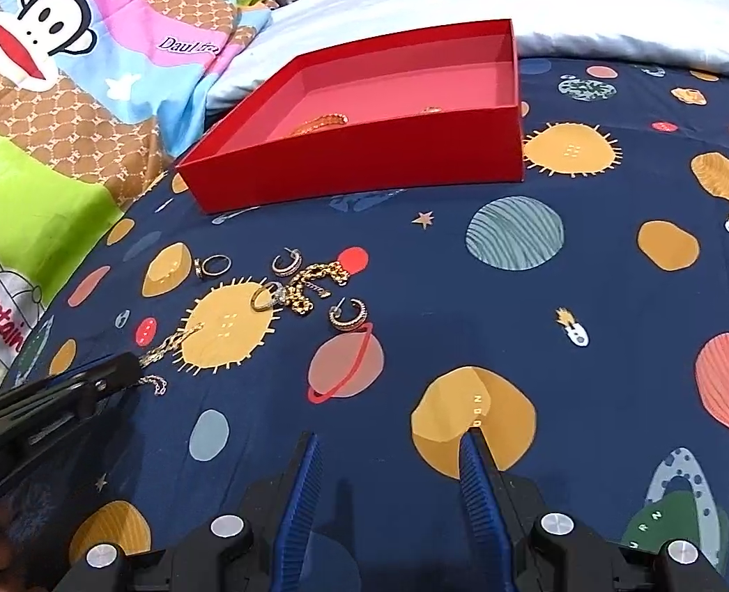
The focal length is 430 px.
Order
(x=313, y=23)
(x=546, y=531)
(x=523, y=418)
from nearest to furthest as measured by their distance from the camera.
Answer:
1. (x=546, y=531)
2. (x=523, y=418)
3. (x=313, y=23)

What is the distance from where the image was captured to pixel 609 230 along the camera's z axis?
0.628 ft

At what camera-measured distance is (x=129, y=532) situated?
0.519 feet

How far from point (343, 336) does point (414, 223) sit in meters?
0.080

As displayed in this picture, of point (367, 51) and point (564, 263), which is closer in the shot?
point (564, 263)

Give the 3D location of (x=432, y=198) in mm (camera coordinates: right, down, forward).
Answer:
(39, -57, 245)

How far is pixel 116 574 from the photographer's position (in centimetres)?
5.6

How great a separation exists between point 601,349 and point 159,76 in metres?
0.640

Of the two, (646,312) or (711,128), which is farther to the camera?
(711,128)

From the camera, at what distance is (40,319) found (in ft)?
1.091

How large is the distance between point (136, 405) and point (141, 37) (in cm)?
63.9

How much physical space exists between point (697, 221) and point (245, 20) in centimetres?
83.6

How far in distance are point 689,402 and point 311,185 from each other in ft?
0.803

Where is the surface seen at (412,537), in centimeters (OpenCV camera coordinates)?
(1.6, 8.1, 12.8)

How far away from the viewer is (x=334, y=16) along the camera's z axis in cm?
61.5

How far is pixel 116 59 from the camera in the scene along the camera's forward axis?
518 mm

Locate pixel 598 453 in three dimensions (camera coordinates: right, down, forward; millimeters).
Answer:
(81, 53, 126)

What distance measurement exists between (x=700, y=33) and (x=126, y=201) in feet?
2.227

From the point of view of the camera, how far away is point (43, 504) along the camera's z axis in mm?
184

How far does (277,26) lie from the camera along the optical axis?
72.9cm

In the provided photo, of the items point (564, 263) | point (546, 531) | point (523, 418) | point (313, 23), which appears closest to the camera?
point (546, 531)

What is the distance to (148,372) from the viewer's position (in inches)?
8.90

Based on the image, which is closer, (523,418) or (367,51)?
(523,418)
